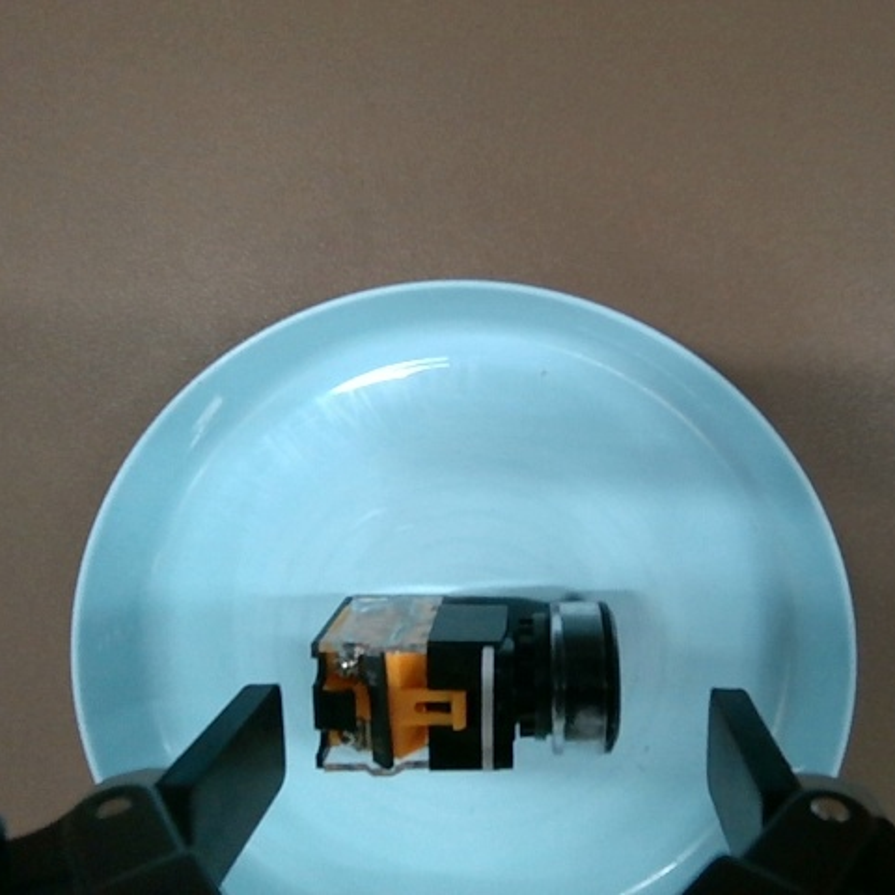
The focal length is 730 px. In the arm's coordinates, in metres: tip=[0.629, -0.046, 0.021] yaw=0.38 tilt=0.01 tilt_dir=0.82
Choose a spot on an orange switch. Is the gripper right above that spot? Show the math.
Orange switch: at (465, 683)
Spot straight below the gripper: (495, 728)
Offset right in the image ~ -0.006 m
Offset up in the image ~ 0.014 m
Image right, in the arm's axes = (cos(yaw), sin(yaw)) = (cos(0.38), sin(0.38)) = (0.929, 0.371)
Image up, in the arm's axes = (-sin(yaw), cos(yaw)) = (-0.371, 0.929)
Move = offset right * image right + offset up * image up = -0.006 * (0.929, 0.371) + 0.014 * (-0.371, 0.929) = (-0.011, 0.011) m
New position = tip + move = (0.629, -0.046) + (-0.011, 0.011) = (0.618, -0.035) m
Distance to move = sqrt((-0.011)**2 + 0.011**2) = 0.016 m
Lined up (within 0.02 m)? 0.016 < 0.02, so yes
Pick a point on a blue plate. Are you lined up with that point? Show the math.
Blue plate: at (181, 506)
Spot straight below the gripper: (495, 728)
Offset right in the image ~ -0.076 m
Offset up in the image ~ 0.051 m
Image right, in the arm's axes = (cos(yaw), sin(yaw)) = (cos(0.38), sin(0.38)) = (0.929, 0.371)
Image up, in the arm's axes = (-sin(yaw), cos(yaw)) = (-0.371, 0.929)
Move = offset right * image right + offset up * image up = -0.076 * (0.929, 0.371) + 0.051 * (-0.371, 0.929) = (-0.090, 0.019) m
New position = tip + move = (0.629, -0.046) + (-0.090, 0.019) = (0.539, -0.027) m
Distance to move = sqrt((-0.090)**2 + 0.019**2) = 0.092 m
Lined up (within 0.02 m)? 0.092 >= 0.02, so no
